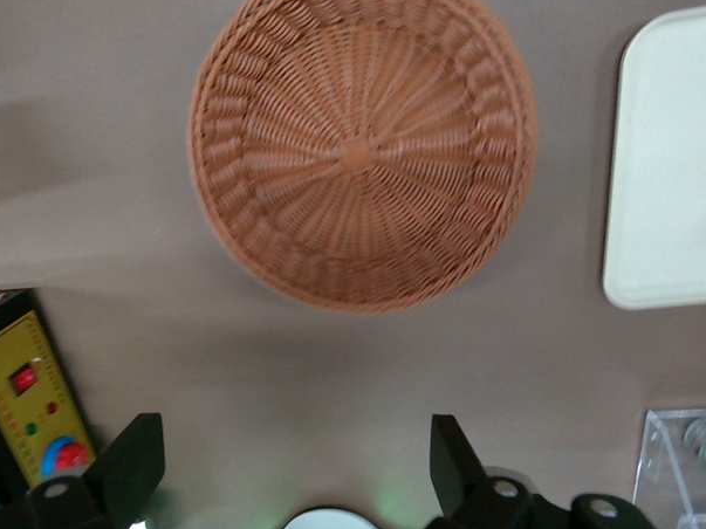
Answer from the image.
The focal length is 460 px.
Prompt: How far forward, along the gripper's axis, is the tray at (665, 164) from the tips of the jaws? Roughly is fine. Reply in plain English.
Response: The tray: 11 in.

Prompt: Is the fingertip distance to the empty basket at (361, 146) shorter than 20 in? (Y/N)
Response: Y.

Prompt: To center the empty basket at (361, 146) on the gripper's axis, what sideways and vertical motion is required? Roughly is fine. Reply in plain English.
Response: The in-plane displacement from the gripper axis to the empty basket at (361, 146) amounts to 2 in right and 5 in up.

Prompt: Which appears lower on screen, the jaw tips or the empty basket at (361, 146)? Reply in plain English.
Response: In the photo, the jaw tips appear lower than the empty basket at (361, 146).

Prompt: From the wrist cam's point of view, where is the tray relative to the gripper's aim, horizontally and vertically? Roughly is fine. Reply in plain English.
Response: 13 in right and 4 in up in the gripper frame.

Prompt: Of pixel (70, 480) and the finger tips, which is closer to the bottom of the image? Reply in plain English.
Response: Pixel (70, 480) is nearer the bottom of the image than the finger tips.

